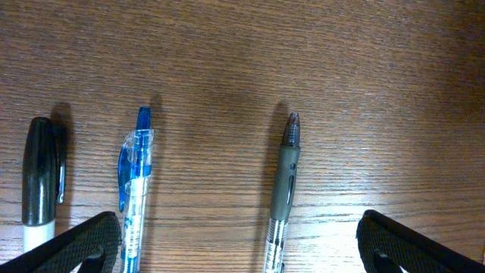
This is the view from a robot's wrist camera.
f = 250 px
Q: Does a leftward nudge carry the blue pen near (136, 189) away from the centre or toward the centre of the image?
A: away from the centre
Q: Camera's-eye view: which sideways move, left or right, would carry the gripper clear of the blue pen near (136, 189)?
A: right
